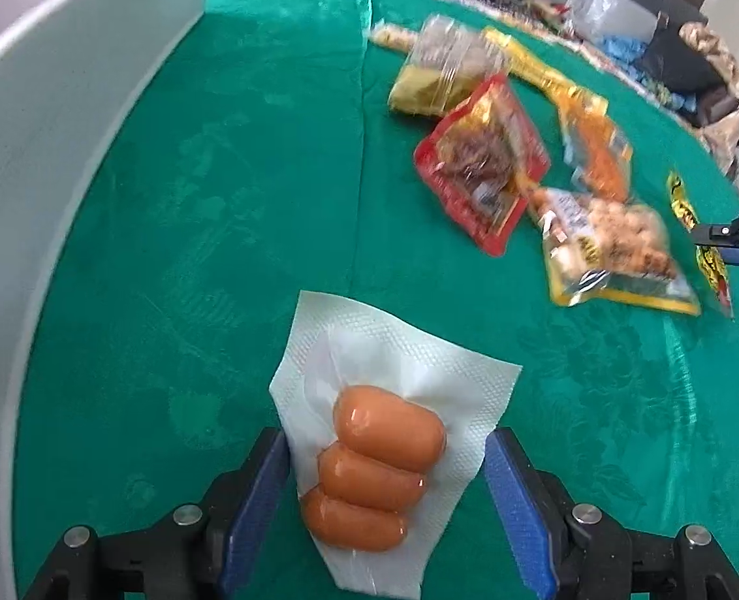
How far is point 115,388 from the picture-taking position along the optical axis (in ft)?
0.421

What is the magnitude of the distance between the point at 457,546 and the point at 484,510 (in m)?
0.019

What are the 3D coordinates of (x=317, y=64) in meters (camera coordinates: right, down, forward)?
(-0.041, -0.179, 0.269)

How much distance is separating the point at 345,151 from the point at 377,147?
21mm

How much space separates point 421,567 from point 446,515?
22 millimetres

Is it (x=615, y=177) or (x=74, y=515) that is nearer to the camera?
(x=74, y=515)

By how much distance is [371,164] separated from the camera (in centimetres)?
22.1

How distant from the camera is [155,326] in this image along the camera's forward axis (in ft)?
0.474

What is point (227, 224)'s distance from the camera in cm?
17.6

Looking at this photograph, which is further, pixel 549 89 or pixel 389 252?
pixel 549 89

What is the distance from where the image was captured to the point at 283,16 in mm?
310

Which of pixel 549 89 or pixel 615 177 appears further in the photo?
pixel 549 89

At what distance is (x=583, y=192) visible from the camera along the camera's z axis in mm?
268

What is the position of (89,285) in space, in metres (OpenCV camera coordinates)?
(-0.121, -0.009, 0.144)

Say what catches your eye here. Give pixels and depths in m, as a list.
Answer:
- yellow-edged nut pouch [609,249]: 0.208 m
- brownish bag [446,73]: 0.233 m
- orange pouch [596,145]: 0.300 m
- green tablecloth [250,210]: 0.184 m
- red pouch [482,171]: 0.218 m
- yellow pouch [684,207]: 0.257 m

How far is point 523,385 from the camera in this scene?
17.5 centimetres

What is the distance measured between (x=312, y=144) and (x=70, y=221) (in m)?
0.137

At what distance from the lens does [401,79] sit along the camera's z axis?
9.36 inches
